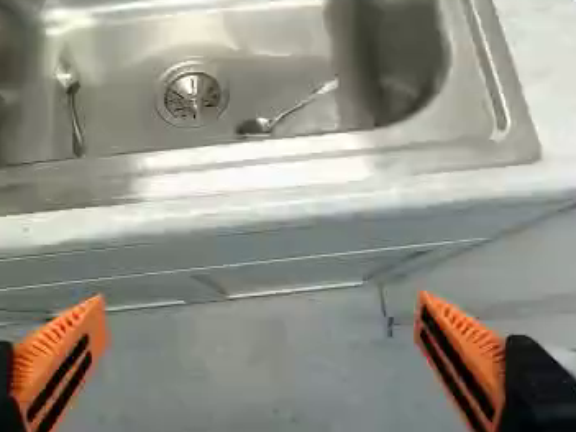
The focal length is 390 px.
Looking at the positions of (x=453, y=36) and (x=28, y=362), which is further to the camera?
(x=453, y=36)

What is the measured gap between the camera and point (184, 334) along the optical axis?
1132 millimetres

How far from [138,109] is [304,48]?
267mm

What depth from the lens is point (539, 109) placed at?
332 millimetres

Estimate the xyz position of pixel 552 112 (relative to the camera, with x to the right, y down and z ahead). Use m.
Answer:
(0.212, -0.083, 0.331)

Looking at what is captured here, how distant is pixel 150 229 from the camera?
0.310 m

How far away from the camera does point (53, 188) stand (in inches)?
12.17

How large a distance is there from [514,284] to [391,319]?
0.631m

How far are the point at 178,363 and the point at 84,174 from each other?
3.057 ft

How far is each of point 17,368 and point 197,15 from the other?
615mm

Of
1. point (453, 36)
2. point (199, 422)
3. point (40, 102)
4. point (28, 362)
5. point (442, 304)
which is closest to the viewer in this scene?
point (28, 362)

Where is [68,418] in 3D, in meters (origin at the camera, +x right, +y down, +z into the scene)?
(-0.622, 0.571, 1.063)

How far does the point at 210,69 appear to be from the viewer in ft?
1.933

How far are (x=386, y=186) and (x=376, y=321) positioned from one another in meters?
0.923

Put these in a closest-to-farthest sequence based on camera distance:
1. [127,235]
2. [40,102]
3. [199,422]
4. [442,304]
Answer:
[442,304] → [127,235] → [40,102] → [199,422]

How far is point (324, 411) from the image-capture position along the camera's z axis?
1.090m

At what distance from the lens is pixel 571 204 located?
358 millimetres

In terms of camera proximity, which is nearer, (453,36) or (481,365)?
(481,365)

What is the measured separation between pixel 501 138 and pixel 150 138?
439 mm

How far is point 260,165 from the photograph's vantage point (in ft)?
1.039

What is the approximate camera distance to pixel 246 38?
0.604 meters

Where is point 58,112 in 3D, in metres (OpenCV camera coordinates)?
(-0.335, -0.151, 0.546)

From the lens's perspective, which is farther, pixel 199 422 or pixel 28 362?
pixel 199 422
